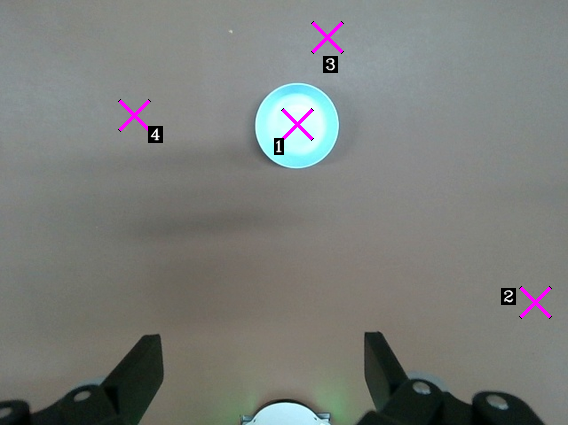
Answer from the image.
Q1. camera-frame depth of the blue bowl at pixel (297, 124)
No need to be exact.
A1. 52 centimeters

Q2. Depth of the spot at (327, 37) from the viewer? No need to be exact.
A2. 49 centimeters

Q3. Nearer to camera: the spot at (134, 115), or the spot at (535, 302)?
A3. the spot at (134, 115)

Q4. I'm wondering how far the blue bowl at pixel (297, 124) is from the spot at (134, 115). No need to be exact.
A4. 25 centimeters

